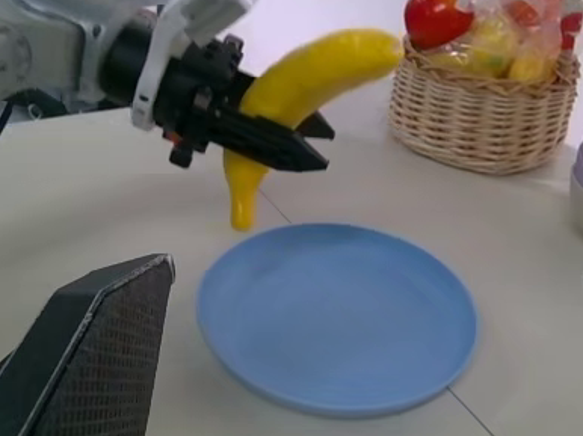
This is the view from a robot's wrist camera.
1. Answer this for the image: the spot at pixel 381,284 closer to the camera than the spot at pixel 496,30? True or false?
True.
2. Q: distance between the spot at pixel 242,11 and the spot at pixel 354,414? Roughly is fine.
0.24 m.
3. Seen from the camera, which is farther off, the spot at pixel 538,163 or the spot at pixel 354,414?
The spot at pixel 538,163.
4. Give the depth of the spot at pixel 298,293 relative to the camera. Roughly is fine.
0.45 m.
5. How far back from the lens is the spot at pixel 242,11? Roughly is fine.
0.34 m.
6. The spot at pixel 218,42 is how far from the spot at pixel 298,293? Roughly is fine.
0.19 m.
